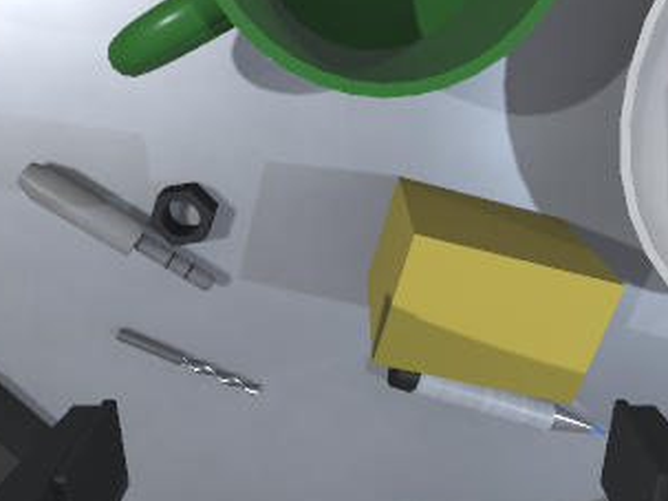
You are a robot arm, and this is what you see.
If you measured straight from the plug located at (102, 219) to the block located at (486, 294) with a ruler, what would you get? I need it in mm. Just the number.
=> 130
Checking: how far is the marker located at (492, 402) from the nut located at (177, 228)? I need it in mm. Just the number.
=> 138
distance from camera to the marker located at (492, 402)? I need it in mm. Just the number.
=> 234
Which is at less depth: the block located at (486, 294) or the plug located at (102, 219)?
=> block
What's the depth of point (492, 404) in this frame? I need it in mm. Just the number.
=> 234
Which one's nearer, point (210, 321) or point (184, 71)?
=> point (184, 71)
